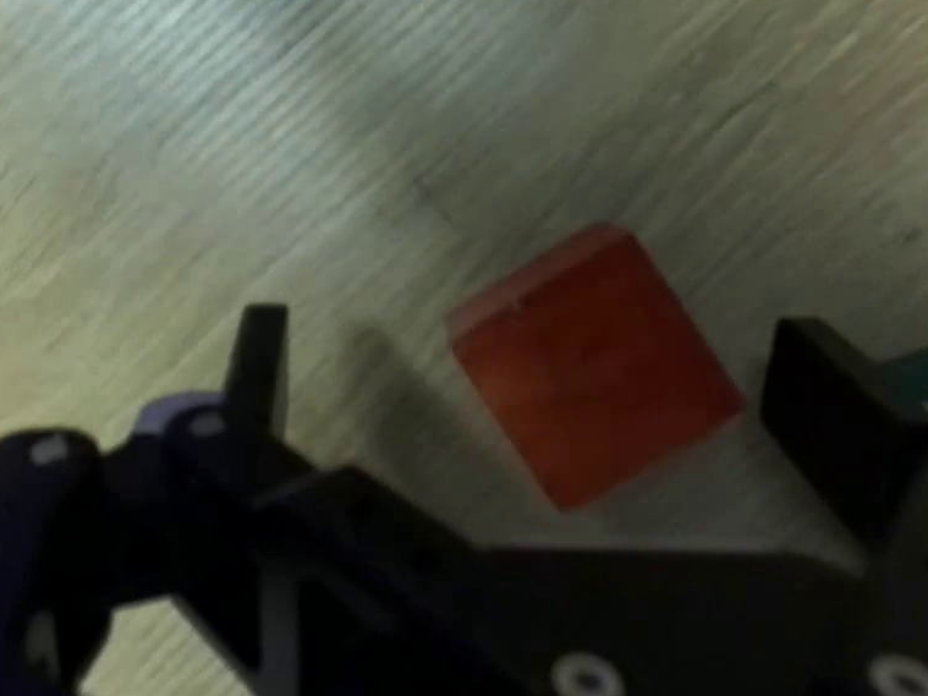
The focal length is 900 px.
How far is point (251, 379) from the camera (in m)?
0.134
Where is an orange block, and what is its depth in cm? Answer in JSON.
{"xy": [598, 373], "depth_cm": 15.9}
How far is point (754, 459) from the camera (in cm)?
19.6
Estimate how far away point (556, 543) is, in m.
0.202
